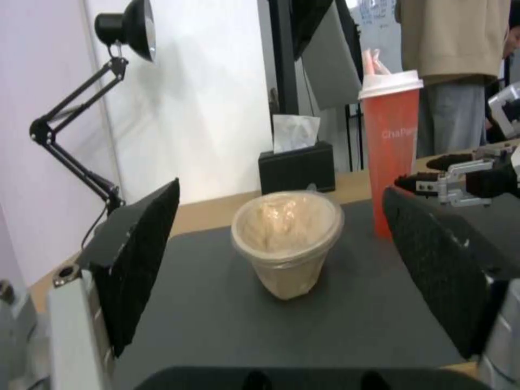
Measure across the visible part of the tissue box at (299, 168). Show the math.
True size ≈ 19.1 cm
Edges: (259, 172), (333, 165)
Size in the image = √((333 - 259)² + (172 - 165)²) = 74 px
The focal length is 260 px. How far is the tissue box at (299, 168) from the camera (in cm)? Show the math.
Depth = focal length × true size / size in the image = 260 × 19.1 / 74 = 67.1 cm
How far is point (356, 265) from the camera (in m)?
0.372
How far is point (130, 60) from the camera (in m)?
0.814
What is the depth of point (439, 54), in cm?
105.1
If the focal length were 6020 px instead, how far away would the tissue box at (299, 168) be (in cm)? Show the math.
Depth = focal length × true size / size in the image = 6020 × 19.1 / 74 = 1553.8 cm
